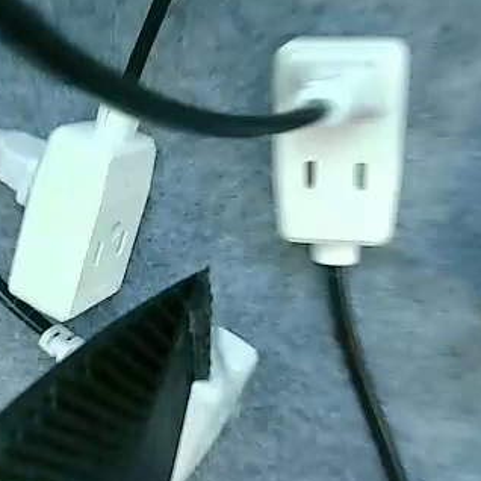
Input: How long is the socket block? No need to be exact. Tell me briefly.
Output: Approximately 6 cm.
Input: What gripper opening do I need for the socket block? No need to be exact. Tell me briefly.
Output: Just about 3 cm.
